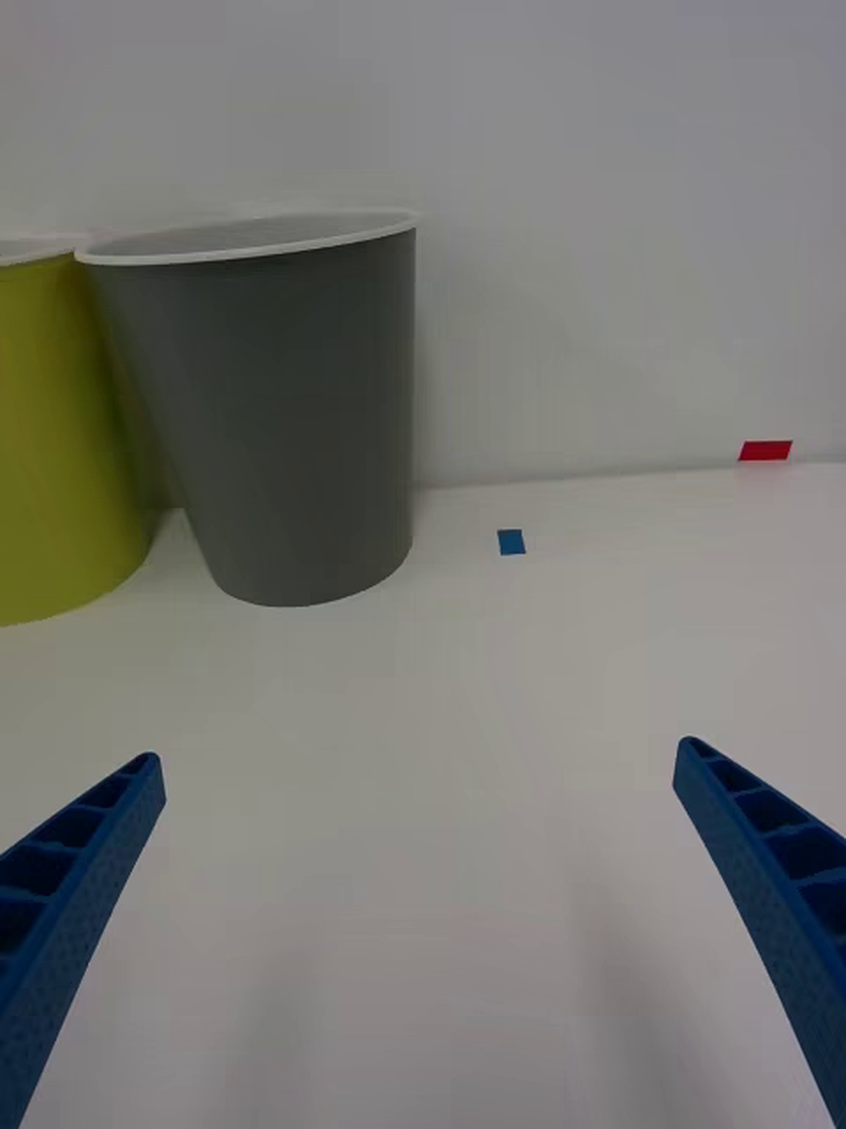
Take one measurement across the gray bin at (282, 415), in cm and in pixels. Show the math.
Actual span ≈ 28.8 cm
Edges: (244, 215), (264, 604)
Span in pixels = √((264 − 244)² + (604 − 215)²) = 390 px
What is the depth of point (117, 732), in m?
0.385
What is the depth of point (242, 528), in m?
0.444
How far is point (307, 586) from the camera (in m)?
0.471
